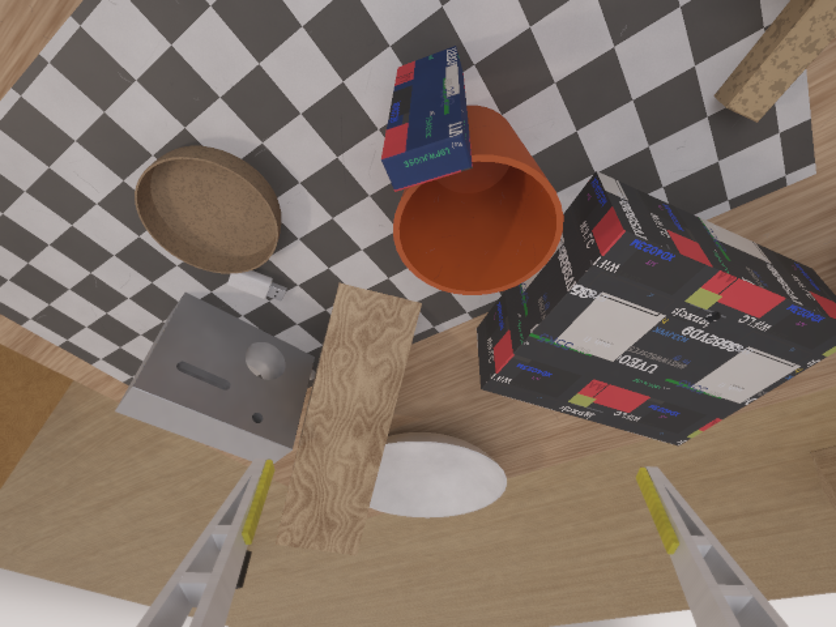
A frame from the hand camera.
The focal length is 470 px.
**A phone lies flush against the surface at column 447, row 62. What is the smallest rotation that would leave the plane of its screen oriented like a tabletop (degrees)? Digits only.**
90

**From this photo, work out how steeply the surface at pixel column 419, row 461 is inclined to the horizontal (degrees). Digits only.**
0

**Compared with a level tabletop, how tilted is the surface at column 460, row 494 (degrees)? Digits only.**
41

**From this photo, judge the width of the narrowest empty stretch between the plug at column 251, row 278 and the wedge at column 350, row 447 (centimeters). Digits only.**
4

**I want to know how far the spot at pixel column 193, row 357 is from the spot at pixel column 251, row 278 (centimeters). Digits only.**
7

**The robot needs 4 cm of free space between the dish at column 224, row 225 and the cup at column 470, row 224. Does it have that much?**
yes

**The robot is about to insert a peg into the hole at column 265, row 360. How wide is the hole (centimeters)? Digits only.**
3

